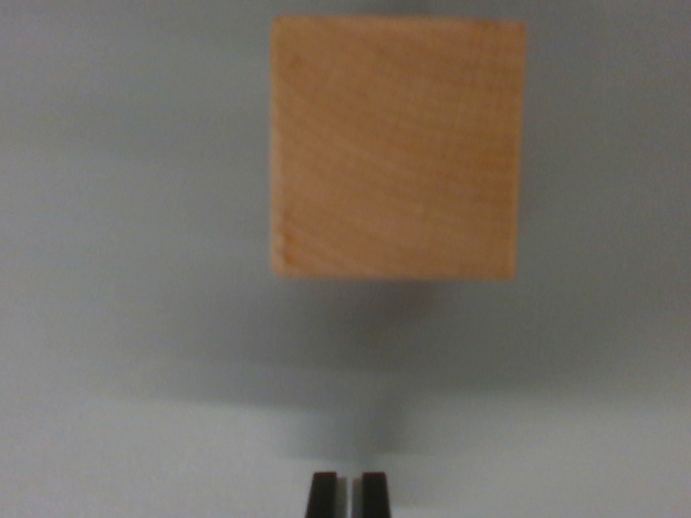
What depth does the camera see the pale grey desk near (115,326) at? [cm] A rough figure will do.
16 cm.

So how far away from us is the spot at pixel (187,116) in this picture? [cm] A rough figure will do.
16 cm.

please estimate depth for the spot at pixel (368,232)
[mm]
117 mm.

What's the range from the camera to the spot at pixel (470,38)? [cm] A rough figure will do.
12 cm.

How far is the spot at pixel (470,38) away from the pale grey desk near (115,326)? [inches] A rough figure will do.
4 in.

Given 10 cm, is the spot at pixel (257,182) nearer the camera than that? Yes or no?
No.

